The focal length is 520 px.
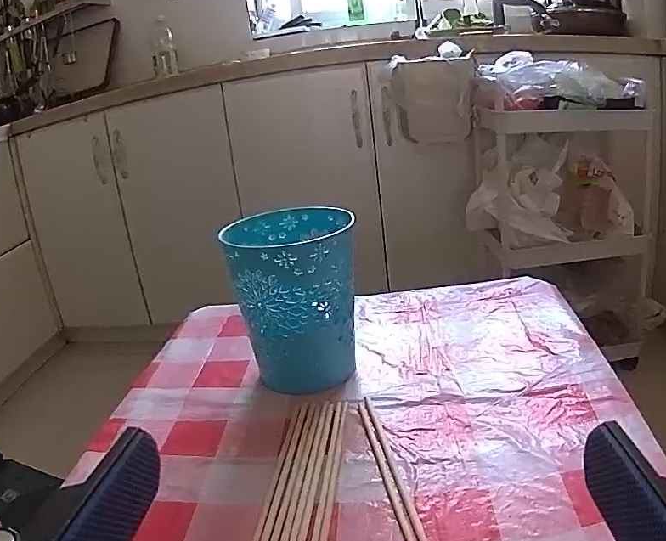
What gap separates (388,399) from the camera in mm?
479

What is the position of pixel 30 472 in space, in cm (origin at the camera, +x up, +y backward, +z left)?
(-47.1, -103.1, 73.4)

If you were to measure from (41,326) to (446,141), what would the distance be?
137.1 centimetres

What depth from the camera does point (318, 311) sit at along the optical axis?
476mm

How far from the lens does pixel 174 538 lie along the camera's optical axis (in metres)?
0.334

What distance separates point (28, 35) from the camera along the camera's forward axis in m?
1.654

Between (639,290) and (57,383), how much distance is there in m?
1.638

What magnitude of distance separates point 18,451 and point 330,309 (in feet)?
3.707

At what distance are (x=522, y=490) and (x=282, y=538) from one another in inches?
6.88

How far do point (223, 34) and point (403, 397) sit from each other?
164.2 cm

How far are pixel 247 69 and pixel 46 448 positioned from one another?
1089mm

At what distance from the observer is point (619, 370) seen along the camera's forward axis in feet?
3.645

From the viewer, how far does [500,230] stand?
1.042 meters

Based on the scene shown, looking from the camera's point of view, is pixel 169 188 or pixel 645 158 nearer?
pixel 645 158

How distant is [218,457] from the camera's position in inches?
16.84

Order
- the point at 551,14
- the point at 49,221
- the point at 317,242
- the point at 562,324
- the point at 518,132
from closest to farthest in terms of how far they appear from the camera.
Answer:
the point at 317,242 → the point at 562,324 → the point at 518,132 → the point at 551,14 → the point at 49,221

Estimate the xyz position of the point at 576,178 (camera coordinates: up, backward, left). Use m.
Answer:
(0.216, -1.099, -0.556)

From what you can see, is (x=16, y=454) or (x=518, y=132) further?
(x=16, y=454)

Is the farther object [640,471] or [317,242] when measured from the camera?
[317,242]

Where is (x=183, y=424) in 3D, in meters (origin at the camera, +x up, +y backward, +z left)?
(-0.147, -0.477, 0.146)

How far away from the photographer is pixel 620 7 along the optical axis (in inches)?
46.82

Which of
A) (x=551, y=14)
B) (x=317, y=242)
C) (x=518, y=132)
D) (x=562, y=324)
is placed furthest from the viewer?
(x=551, y=14)

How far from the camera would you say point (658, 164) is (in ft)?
3.711
